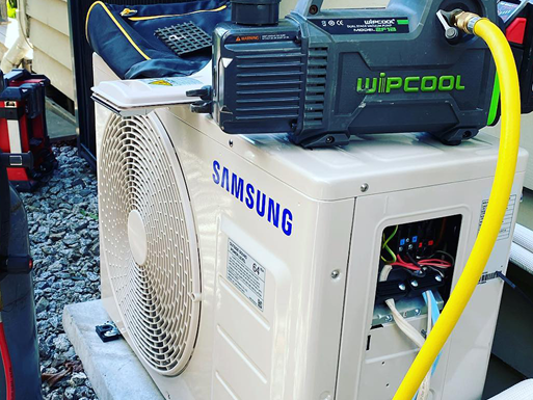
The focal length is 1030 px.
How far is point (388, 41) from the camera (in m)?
1.237
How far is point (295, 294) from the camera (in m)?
1.267
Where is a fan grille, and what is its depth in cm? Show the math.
Position in the image: (165, 239)
Opposite edges: (130, 118), (169, 374)
Size in the image = √((169 - 130)² + (374 - 118)²) = 259 px
True size ≈ 41.8 cm
Distance from the camera = focal length · true size / size in the image = 1030 · 41.8 / 259 = 166.2 cm
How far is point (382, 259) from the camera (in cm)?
130.6
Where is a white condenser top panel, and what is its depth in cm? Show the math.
Position in the image: (360, 160)
Opposite edges: (163, 113), (522, 169)
Size in the image = √((522 - 163)² + (169 - 113)²) = 363 px
True size ≈ 44.5 cm
Distance from the camera = focal length · true size / size in the image = 1030 · 44.5 / 363 = 126.3 cm
